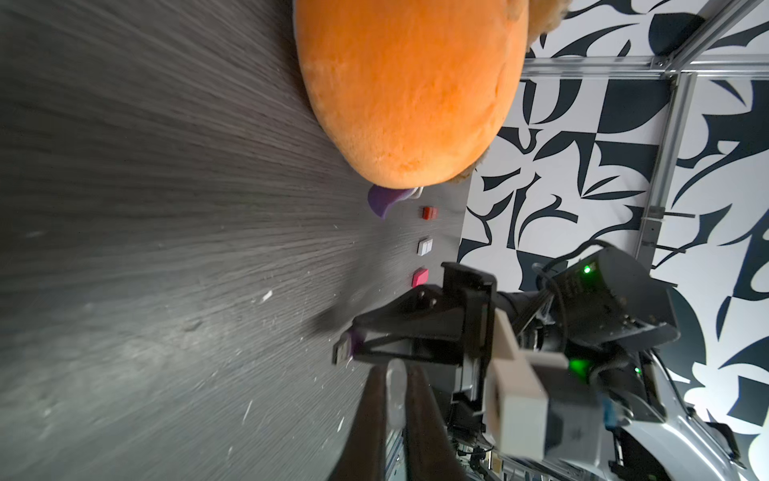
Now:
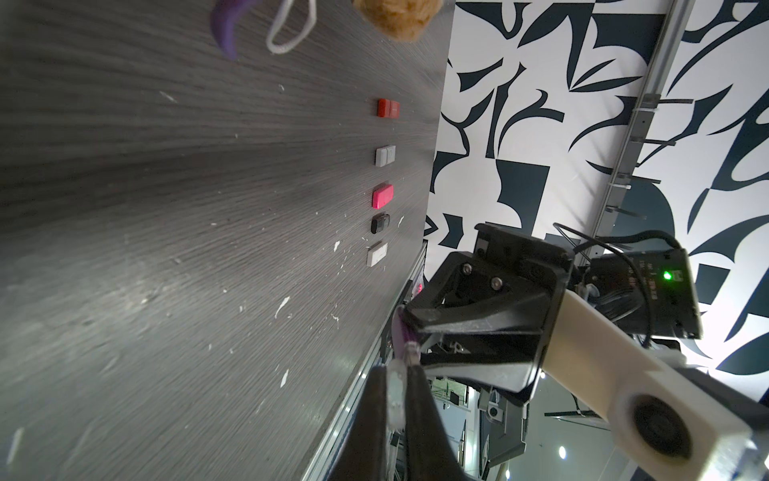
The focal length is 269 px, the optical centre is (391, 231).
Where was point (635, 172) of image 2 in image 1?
[651, 274]
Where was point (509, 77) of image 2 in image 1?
[526, 183]
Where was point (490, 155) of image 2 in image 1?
[511, 246]
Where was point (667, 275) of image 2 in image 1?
moved
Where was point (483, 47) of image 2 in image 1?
[503, 158]
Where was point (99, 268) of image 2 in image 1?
[295, 315]
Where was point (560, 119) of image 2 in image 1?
[574, 220]
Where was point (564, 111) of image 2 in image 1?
[577, 214]
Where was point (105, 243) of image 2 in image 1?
[300, 301]
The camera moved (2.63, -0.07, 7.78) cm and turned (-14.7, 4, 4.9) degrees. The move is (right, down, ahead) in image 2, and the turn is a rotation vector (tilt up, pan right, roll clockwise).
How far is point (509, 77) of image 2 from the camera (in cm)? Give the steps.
Same point in image 1: (526, 183)
Lens distortion: small, but non-square pixels can throw off triangulation
Estimated depth ≈ 67.3 cm
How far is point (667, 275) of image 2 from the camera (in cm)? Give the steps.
Same point in image 1: it moved, so can't triangulate
Estimated depth ≈ 17.4 cm
